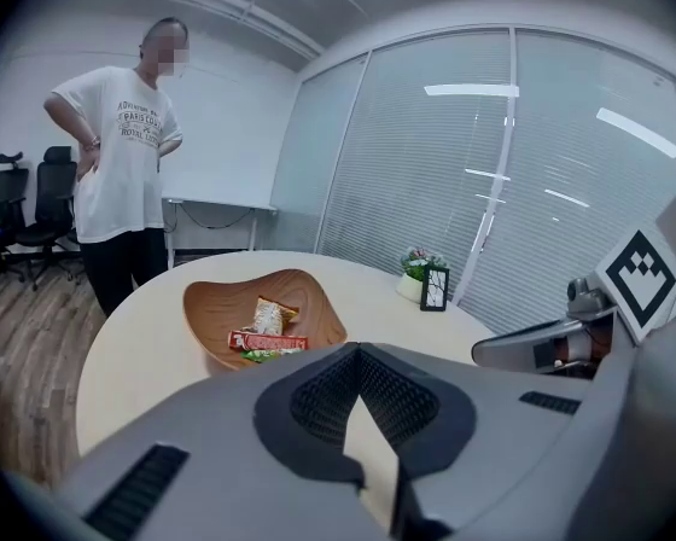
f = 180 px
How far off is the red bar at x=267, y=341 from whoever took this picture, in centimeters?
The depth is 25.7 centimeters.
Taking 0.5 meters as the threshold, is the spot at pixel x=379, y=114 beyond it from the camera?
Yep.
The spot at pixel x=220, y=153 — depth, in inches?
That's 60.8 inches.
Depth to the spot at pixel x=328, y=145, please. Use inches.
Estimated at 51.1 inches.
